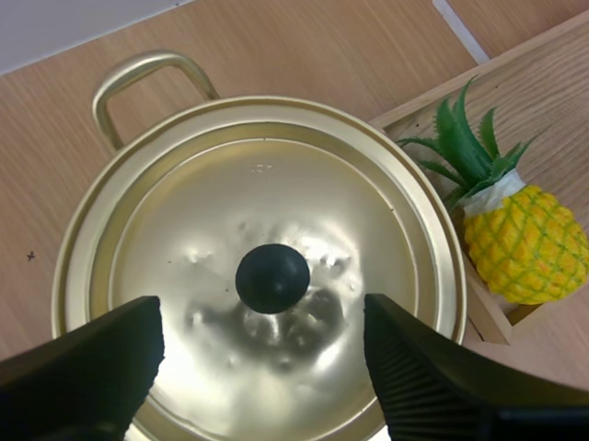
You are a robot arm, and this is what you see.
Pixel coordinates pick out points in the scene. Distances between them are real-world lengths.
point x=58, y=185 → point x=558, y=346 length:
34.0 cm
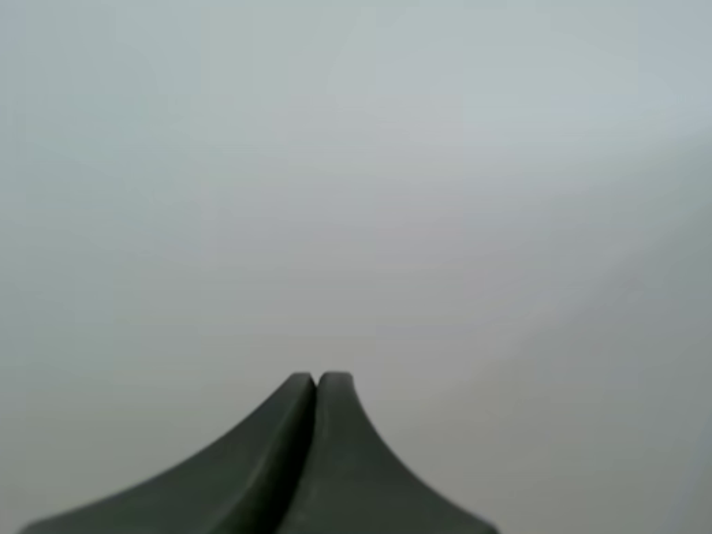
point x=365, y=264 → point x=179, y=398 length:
21.4 cm
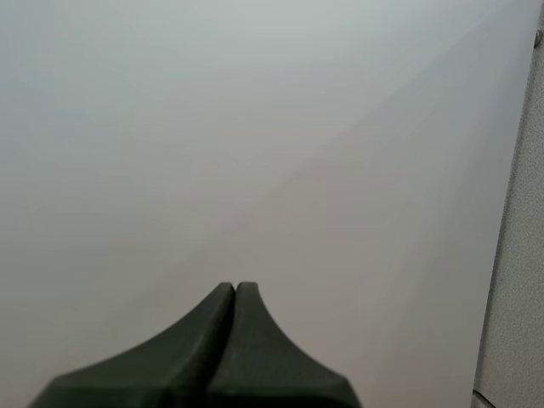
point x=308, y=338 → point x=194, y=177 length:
26.5 cm
